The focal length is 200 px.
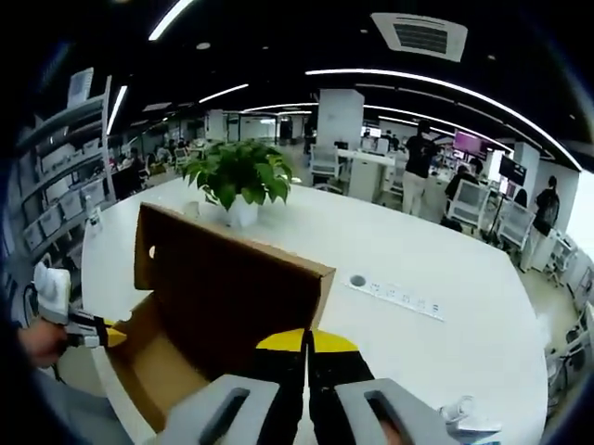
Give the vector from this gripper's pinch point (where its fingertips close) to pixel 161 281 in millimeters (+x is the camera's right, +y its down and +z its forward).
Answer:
(-246, 15, 125)

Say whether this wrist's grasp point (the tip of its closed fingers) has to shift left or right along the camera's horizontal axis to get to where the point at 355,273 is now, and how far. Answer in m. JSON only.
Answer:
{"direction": "right", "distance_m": 0.117}

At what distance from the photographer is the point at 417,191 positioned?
92.18 inches

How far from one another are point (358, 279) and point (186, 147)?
5815 mm

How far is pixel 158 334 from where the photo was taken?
0.27 metres

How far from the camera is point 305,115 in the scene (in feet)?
16.64

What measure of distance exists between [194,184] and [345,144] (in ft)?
15.06

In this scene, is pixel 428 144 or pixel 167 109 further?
pixel 167 109

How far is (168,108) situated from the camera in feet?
12.47

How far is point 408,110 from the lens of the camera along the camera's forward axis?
433.6cm

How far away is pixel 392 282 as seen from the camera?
1.519ft

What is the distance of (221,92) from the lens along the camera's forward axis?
4.03m

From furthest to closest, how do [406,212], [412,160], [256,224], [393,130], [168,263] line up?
[393,130], [406,212], [412,160], [256,224], [168,263]

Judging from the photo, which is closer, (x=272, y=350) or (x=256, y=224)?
(x=272, y=350)

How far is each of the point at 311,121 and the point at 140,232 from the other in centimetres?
601.0

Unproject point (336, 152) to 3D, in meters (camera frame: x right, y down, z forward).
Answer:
(0.496, -1.403, 2.976)

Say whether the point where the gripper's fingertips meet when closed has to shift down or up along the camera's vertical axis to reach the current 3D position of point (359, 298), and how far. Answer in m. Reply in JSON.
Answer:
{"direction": "down", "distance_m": 0.081}

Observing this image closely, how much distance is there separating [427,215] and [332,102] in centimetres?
416.7

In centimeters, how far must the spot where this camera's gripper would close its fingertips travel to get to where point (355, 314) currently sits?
28.4

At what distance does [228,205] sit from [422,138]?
2575 millimetres

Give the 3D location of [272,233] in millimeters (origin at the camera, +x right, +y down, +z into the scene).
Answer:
(-111, -16, 643)

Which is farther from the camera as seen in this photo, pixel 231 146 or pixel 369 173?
pixel 369 173

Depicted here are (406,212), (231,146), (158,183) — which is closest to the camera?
(231,146)

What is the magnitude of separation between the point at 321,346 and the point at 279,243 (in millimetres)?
517

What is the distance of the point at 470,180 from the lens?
174.2 cm

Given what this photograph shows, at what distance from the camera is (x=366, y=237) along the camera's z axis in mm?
653

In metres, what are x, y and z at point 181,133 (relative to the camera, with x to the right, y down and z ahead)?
(-3.791, -3.177, 4.473)
